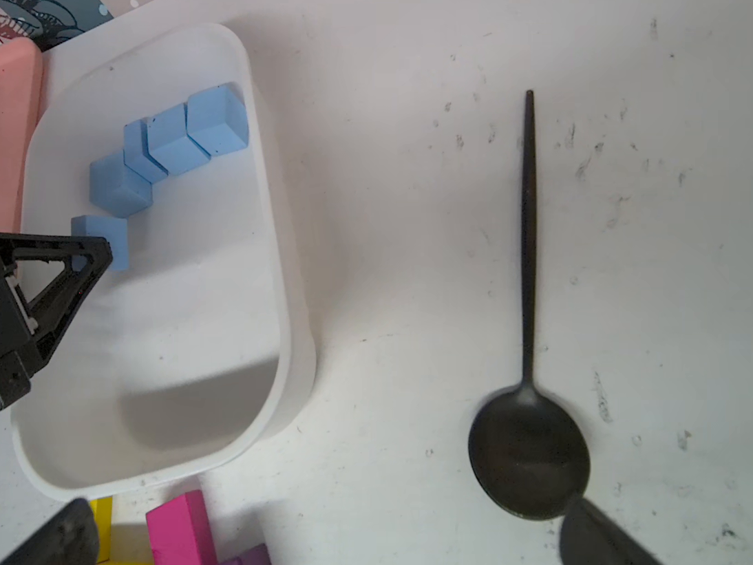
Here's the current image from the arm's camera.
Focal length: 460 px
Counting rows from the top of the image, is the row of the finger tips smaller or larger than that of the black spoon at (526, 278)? Larger.
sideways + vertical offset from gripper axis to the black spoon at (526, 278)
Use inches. 3.9 inches to the right, 1.1 inches down.
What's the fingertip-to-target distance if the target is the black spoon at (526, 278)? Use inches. About 7.0 inches.
